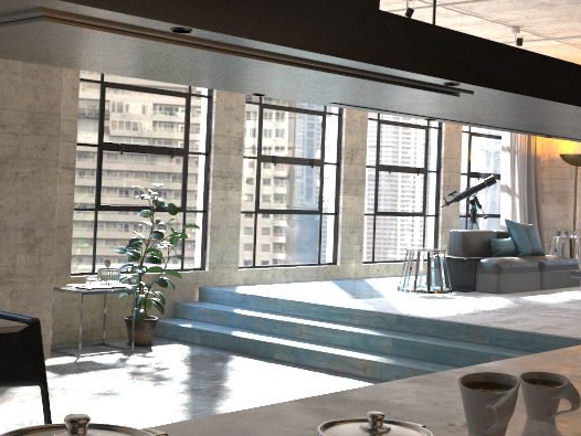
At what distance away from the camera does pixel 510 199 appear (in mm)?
15014

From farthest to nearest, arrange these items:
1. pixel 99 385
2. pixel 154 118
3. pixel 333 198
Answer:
1. pixel 333 198
2. pixel 154 118
3. pixel 99 385

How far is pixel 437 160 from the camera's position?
550 inches

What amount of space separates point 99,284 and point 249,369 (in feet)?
5.37

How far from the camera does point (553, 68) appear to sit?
6.57 ft

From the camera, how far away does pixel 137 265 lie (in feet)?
32.9

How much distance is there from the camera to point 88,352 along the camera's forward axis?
8824 mm

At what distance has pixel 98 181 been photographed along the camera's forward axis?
9.59 m

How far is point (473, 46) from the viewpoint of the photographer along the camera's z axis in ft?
5.82

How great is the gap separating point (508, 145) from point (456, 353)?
301 inches

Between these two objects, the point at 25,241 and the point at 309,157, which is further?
the point at 309,157

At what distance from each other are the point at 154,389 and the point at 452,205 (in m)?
7.72

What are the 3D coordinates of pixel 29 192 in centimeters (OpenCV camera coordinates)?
(-221, -22, 828)

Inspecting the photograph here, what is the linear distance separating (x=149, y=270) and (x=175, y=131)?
5.58ft

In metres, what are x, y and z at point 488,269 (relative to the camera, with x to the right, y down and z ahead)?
(2.24, 0.58, 11.14)

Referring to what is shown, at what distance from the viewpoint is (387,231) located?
13.1 meters

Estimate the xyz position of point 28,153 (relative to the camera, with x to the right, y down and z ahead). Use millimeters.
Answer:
(-2220, -543, 8260)

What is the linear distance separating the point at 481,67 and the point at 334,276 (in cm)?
1049

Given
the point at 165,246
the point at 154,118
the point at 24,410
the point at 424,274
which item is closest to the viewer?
the point at 24,410

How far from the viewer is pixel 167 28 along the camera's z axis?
1278 mm

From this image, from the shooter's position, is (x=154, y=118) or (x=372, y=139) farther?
(x=372, y=139)

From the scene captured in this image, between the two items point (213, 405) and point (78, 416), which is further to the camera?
point (213, 405)

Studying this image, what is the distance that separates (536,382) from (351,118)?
1000 centimetres
